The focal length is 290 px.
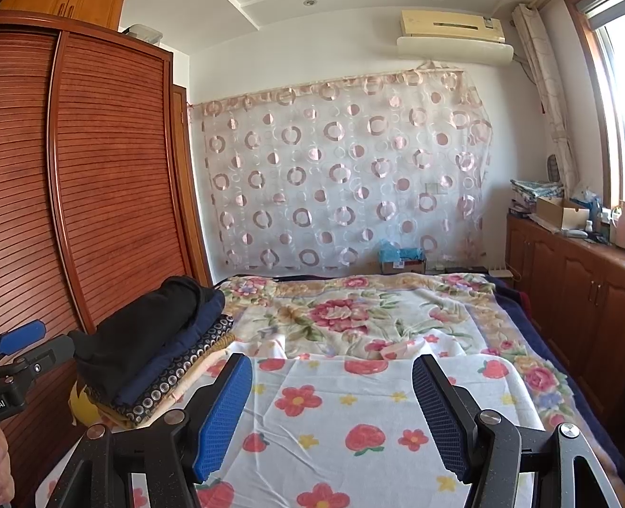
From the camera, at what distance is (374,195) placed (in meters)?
2.08

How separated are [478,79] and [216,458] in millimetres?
2464

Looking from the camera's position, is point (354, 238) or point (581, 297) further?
point (354, 238)

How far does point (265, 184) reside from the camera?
88.30 inches

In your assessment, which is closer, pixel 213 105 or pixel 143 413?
pixel 143 413

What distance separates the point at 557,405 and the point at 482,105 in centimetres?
205.1

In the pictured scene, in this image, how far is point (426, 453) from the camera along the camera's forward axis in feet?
0.81

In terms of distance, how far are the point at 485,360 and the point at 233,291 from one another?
1292 millimetres

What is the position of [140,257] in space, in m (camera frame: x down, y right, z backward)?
(-0.003, -0.755, -1.142)

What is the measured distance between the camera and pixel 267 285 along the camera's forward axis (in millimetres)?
1560

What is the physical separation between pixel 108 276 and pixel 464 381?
1.18m

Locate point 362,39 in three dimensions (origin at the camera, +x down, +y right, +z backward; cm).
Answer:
(-166.9, 33.8, -181.2)

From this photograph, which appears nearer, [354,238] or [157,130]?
[157,130]

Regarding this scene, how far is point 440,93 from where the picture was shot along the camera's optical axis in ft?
5.80

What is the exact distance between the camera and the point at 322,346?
949mm

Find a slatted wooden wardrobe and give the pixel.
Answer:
[50,198]

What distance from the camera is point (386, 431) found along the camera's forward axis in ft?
0.96

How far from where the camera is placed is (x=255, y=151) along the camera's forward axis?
219.1 cm
